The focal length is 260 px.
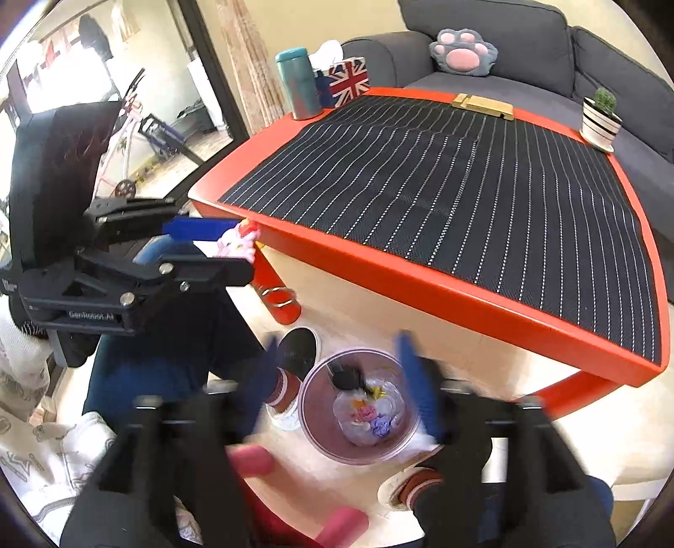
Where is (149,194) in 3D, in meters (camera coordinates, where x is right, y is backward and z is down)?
(-1.527, -1.649, -0.643)

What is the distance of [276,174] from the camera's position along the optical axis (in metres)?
0.344

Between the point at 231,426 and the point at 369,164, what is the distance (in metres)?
0.315

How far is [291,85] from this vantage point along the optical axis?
411mm

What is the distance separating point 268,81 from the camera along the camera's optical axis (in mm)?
1162

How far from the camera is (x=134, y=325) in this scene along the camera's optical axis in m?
0.083

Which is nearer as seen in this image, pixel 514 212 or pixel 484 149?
pixel 514 212

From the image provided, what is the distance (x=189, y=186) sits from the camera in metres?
1.331

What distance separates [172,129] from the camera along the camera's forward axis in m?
1.281

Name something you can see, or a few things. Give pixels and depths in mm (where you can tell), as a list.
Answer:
- bin (314,415): 439 mm
- dark round keychain (346,376)

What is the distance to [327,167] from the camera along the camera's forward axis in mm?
323

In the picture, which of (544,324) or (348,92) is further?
(348,92)

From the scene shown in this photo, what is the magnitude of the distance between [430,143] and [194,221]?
310 millimetres

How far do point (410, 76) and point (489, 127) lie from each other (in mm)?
536

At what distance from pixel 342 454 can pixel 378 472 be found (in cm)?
18.5

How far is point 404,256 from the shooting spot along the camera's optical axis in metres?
0.211

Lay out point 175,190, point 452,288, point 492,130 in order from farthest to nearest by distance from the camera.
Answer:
point 175,190
point 492,130
point 452,288

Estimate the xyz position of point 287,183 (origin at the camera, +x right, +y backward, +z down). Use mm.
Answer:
(-64, -320, -118)
